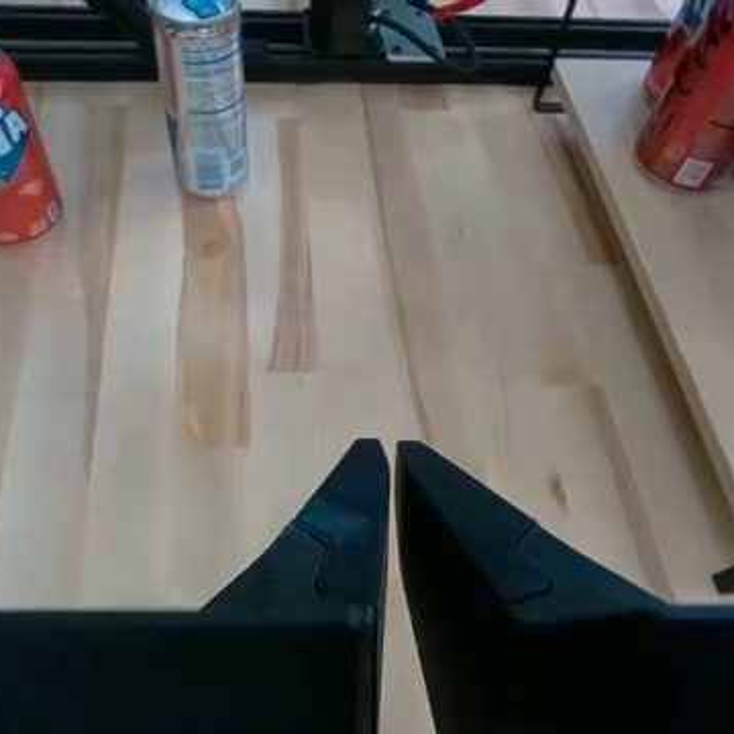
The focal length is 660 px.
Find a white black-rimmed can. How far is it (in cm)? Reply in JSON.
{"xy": [206, 121], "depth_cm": 41.6}
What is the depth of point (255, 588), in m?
0.061
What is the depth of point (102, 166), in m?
0.482
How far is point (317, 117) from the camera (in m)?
0.531
